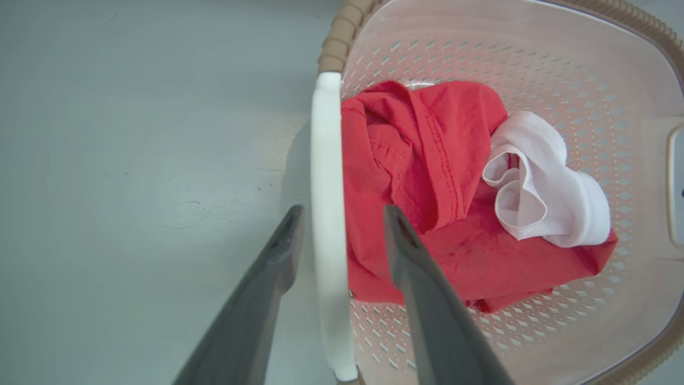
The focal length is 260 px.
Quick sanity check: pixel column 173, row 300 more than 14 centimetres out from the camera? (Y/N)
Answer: Y.
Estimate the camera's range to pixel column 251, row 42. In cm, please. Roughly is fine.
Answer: 25 centimetres.
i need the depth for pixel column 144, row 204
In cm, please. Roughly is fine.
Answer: 22 centimetres.
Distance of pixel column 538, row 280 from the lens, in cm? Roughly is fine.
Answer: 20 centimetres.
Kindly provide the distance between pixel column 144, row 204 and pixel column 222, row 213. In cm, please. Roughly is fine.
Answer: 6 centimetres.
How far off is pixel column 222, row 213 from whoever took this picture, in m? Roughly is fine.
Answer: 0.24 metres.
